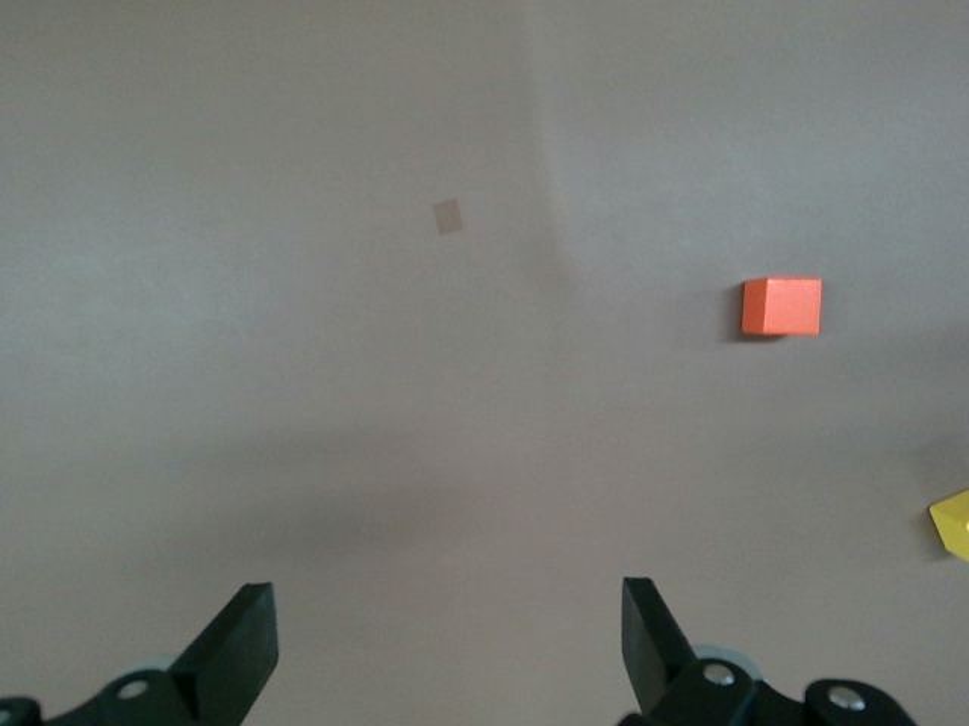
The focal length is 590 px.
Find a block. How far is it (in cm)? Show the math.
Location: (782, 306)
Opposite edges: (782, 277), (782, 335)
Size in the image = 335 - 277 = 58 px
Actual size ~ 5.0 cm
Depth = focal length * actual size / size in the image = 590 * 5.0 / 58 = 50.9 cm
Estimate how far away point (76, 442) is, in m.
0.580
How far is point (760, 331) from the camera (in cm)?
51.5
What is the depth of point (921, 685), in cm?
58.6
